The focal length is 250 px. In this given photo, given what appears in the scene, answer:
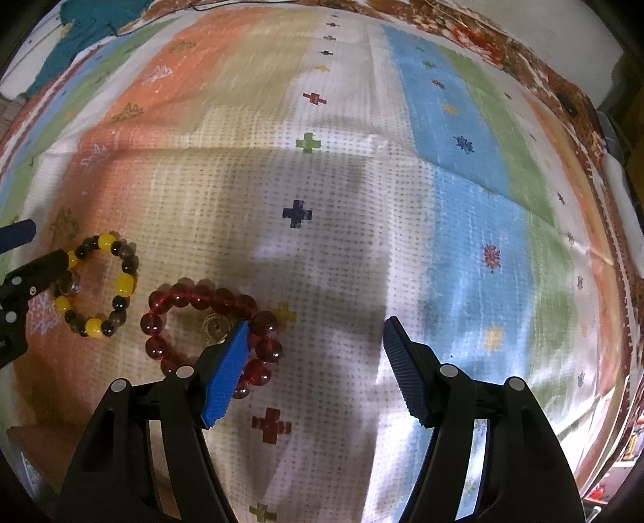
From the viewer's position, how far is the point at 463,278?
0.141m

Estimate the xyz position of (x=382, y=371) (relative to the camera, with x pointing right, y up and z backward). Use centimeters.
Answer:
(3.2, -5.7, -11.8)

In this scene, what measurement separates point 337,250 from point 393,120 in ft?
0.429

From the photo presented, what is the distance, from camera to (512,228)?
0.530 feet

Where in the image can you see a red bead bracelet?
(201, 297)

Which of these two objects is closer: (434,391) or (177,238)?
(434,391)

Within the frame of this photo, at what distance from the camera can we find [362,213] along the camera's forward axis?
0.462 ft

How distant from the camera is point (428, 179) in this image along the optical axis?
14.9 centimetres

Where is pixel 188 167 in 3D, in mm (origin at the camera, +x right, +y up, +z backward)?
(-88, 63, -139)

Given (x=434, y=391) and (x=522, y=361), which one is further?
(x=522, y=361)

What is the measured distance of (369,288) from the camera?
0.130 m

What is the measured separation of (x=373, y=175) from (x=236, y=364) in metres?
0.132

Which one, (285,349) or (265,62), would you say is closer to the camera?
(285,349)

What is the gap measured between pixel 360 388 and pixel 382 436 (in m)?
0.032

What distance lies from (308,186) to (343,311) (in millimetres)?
75

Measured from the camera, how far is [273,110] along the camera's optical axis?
0.161m

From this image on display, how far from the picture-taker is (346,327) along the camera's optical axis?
0.123 metres

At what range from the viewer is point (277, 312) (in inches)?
4.80
